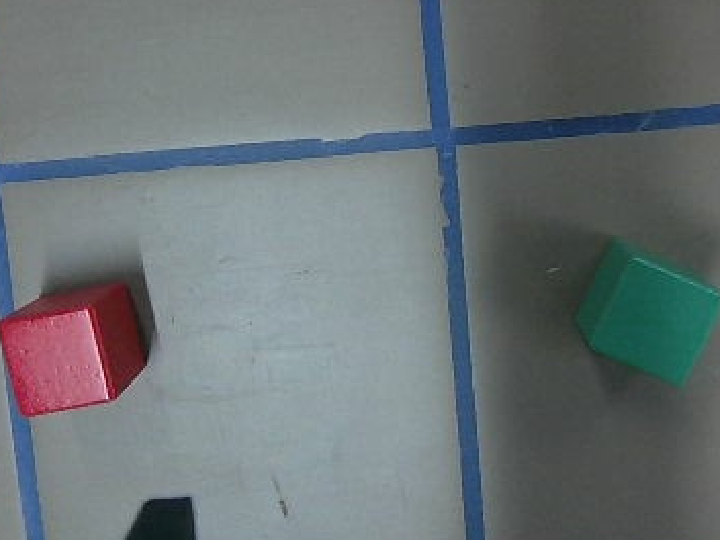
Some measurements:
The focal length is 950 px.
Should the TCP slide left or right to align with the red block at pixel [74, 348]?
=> left
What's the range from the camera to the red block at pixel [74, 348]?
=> 453 mm
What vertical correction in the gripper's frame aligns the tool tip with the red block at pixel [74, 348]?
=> 59 mm down
